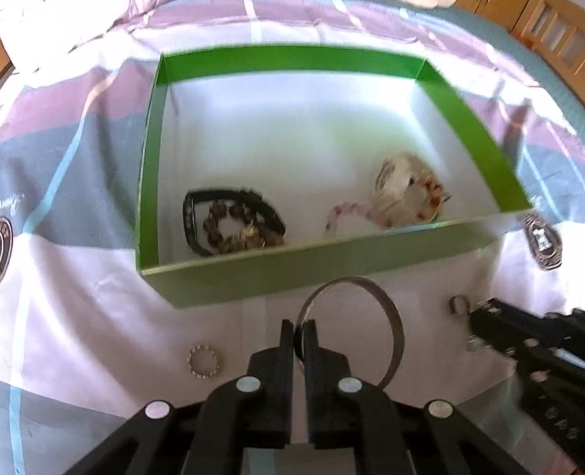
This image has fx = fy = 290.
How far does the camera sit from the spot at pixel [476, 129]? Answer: 222 millimeters
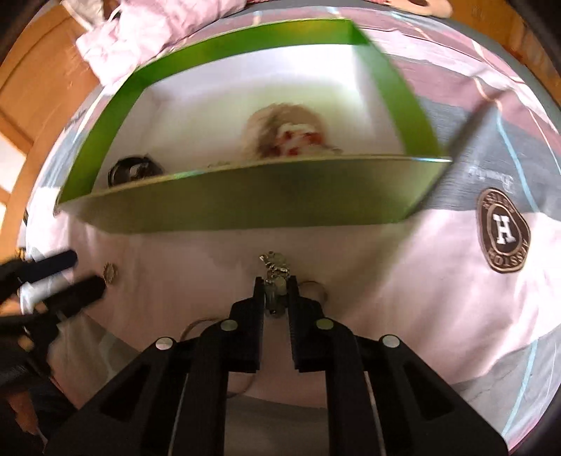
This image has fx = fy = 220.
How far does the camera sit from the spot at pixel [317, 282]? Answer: 131 millimeters
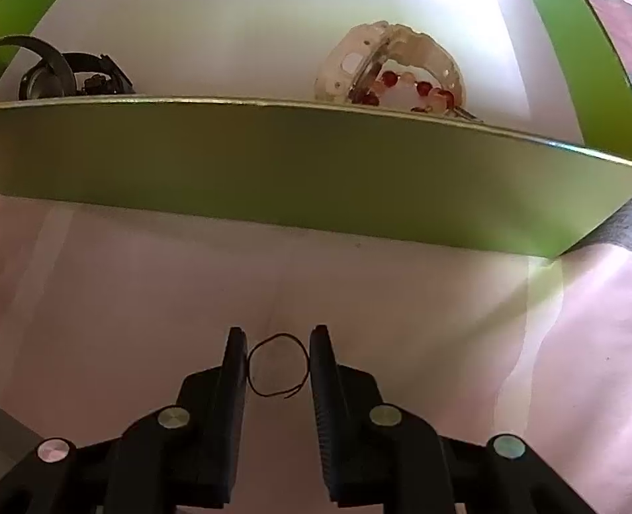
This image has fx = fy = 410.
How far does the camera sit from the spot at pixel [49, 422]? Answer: 129 millimeters
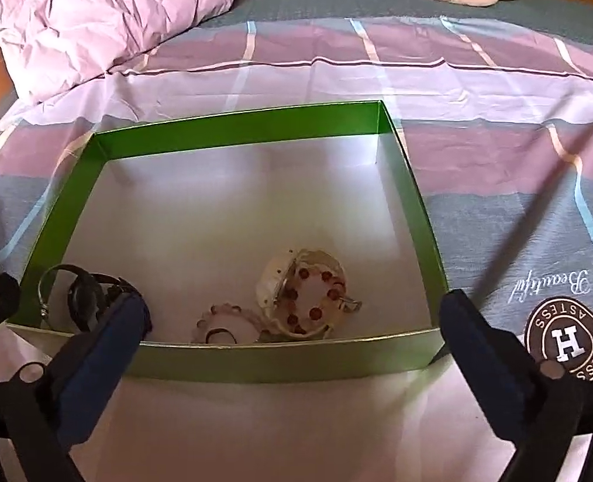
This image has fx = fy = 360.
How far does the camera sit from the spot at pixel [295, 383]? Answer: 225 millimeters
